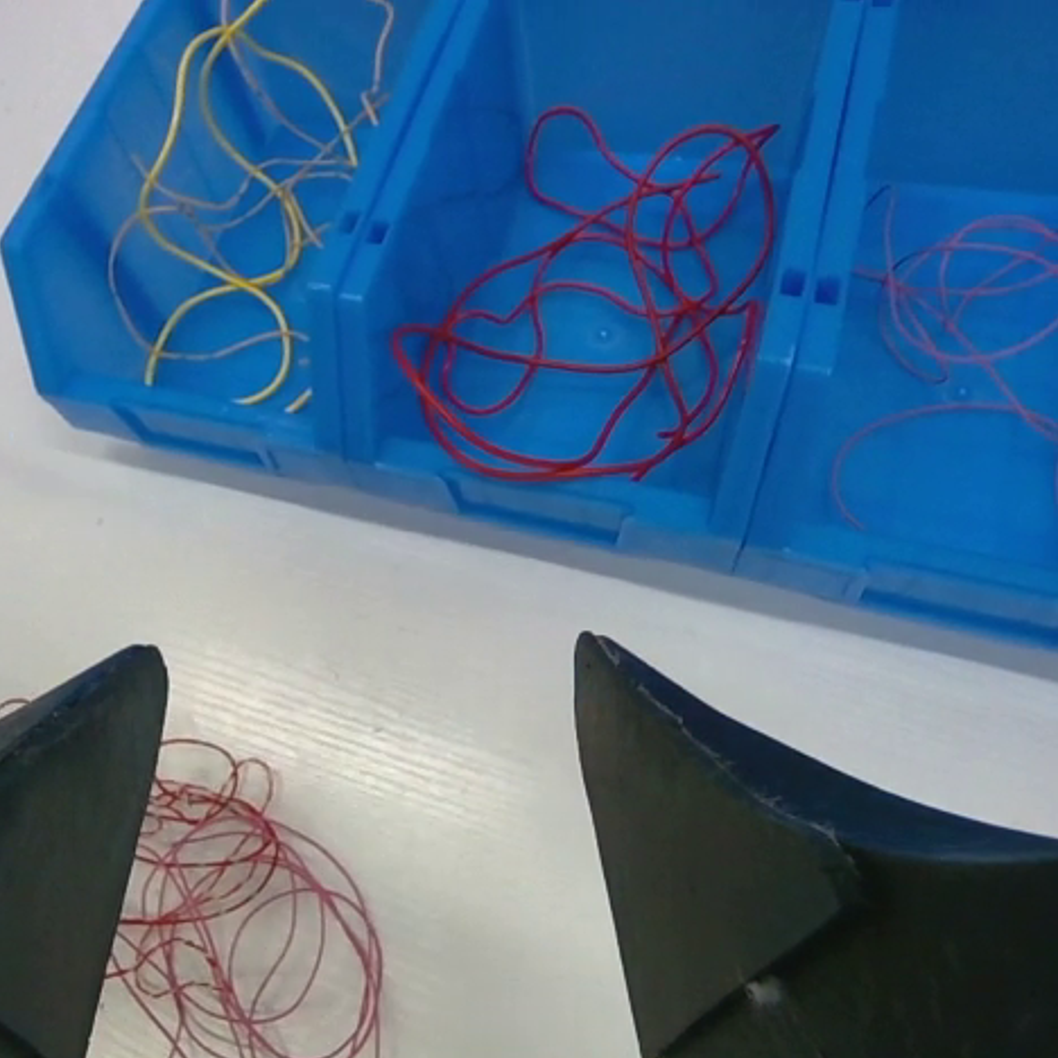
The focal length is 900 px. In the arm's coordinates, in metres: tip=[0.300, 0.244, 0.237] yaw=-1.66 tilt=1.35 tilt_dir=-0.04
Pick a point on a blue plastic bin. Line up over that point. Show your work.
Blue plastic bin: at (656, 66)
Going straight down, the gripper lands at: (502, 852)
Offset right in the image ~ 0.097 m
Offset up in the image ~ 0.324 m
Image right, in the arm's axes = (cos(yaw), sin(yaw)) = (cos(-1.66), sin(-1.66)) = (-0.089, -0.996)
Image up, in the arm's axes = (-sin(yaw), cos(yaw)) = (0.996, -0.089)
Move = offset right * image right + offset up * image up = 0.097 * (-0.089, -0.996) + 0.324 * (0.996, -0.089) = (0.314, -0.125) m
Goal = tip + move = (0.300, 0.244) + (0.314, -0.125) = (0.614, 0.119) m
Length of the move = sqrt(0.314**2 + (-0.125)**2) = 0.338 m
Lined up before the move (within 0.02 m)? 0.338 >= 0.02, so no
